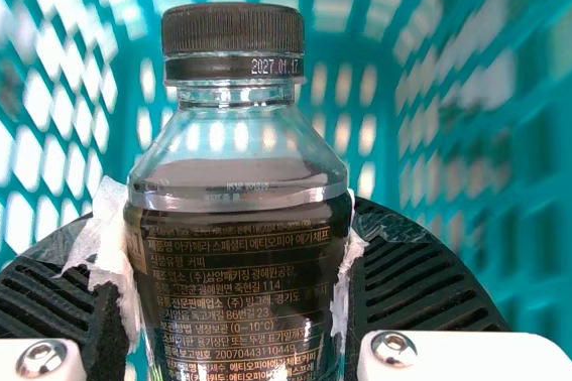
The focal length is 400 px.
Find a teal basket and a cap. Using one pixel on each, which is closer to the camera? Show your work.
Teal basket: at (448, 88), depth ~ 20.3 cm
Cap: at (231, 40), depth ~ 9.2 cm
Depths: 9.2 < 20.3
Closer to the camera: cap
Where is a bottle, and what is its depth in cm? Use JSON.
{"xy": [237, 210], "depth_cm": 8.9}
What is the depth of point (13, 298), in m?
0.08
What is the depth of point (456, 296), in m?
0.08
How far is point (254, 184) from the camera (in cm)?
9.1
